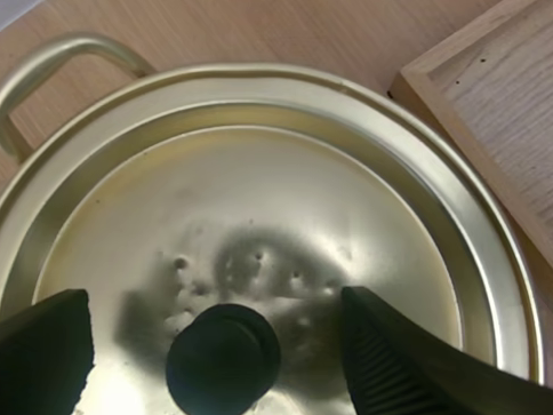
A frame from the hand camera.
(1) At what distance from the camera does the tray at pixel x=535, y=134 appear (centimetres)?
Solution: Looks like 19.5 centimetres.
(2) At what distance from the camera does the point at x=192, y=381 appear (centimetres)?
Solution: Looks like 10.3 centimetres.
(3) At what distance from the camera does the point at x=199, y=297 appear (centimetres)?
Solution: Looks like 13.1 centimetres.
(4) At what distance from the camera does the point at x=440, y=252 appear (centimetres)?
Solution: Looks like 13.4 centimetres.
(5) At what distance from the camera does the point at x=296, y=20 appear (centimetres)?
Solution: Looks like 21.9 centimetres.
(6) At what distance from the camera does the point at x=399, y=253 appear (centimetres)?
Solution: Looks like 13.4 centimetres.
